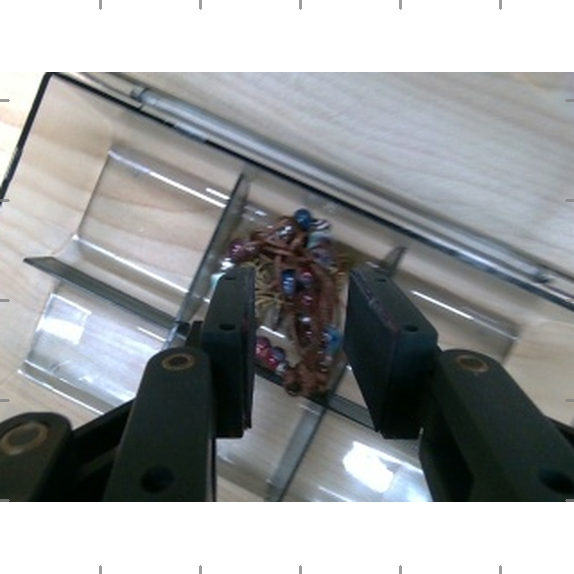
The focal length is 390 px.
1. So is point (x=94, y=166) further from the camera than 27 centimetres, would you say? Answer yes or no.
no
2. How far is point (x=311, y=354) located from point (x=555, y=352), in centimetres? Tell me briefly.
Approximately 9.6 centimetres.
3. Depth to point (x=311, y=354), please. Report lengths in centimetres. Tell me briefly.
Close to 14.4 centimetres.
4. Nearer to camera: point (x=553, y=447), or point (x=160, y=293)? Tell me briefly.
Pretty sure it's point (x=553, y=447).
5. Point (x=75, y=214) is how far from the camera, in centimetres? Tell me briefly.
It's roughly 15.6 centimetres from the lens.
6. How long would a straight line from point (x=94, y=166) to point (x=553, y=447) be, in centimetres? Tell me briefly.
Around 16.7 centimetres.
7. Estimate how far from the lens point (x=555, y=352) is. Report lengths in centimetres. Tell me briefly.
Approximately 15.5 centimetres.
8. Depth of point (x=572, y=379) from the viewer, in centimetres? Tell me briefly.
It's 15.2 centimetres away.
